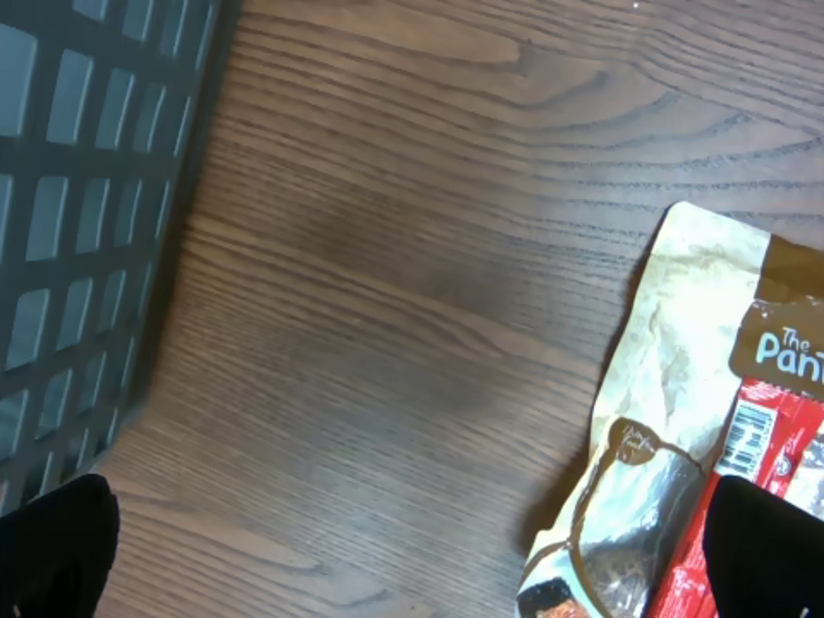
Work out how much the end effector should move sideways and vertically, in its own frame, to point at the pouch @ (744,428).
14.1 cm to the right, 7.1 cm down
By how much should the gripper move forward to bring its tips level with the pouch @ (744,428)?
Roughly 11.2 cm
